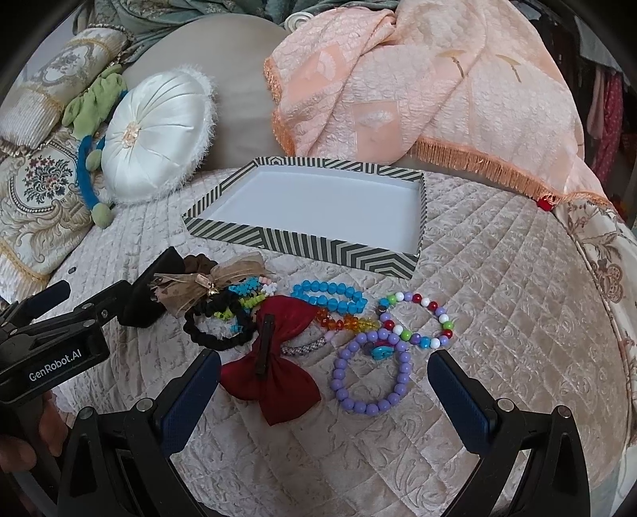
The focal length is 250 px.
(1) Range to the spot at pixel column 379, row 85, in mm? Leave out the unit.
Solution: 367
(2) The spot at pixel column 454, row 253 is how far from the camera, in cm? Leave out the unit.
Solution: 28.7
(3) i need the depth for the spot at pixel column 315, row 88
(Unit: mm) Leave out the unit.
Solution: 381
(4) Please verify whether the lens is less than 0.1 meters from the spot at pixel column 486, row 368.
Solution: nope
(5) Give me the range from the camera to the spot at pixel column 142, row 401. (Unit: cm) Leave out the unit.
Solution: 6.2
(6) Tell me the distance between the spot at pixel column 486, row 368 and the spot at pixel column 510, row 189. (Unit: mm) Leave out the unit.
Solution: 498
